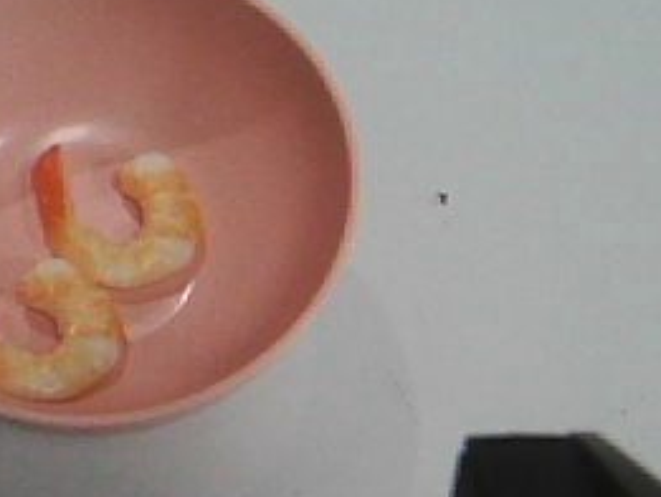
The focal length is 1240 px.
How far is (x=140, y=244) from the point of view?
0.34m

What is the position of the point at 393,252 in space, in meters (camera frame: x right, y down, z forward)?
(0.018, 0.001, 0.365)

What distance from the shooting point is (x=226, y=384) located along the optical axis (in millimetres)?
284

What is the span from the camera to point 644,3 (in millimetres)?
418

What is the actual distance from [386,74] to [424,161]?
33 mm

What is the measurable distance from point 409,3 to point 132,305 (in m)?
0.14

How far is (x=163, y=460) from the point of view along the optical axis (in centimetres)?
33.3

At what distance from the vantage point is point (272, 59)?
336mm

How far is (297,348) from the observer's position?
1.148 ft

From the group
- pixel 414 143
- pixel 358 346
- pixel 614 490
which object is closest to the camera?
pixel 614 490

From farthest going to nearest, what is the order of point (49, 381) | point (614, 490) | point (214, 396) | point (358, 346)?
point (358, 346) > point (49, 381) > point (214, 396) > point (614, 490)

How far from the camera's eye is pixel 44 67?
1.133 feet

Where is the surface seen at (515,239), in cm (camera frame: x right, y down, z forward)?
(5.4, -0.3, 37.2)

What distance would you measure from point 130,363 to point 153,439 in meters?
0.02

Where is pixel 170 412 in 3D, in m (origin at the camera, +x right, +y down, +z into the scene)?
(-0.036, 0.037, 0.281)

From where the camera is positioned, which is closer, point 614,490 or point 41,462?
point 614,490

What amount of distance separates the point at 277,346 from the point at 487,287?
0.319 feet

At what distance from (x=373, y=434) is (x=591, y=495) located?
240mm

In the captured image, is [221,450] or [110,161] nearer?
[221,450]

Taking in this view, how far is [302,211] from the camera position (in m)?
0.33

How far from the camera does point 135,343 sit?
13.17 inches

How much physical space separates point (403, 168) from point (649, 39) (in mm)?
96

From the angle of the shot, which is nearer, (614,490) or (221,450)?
(614,490)
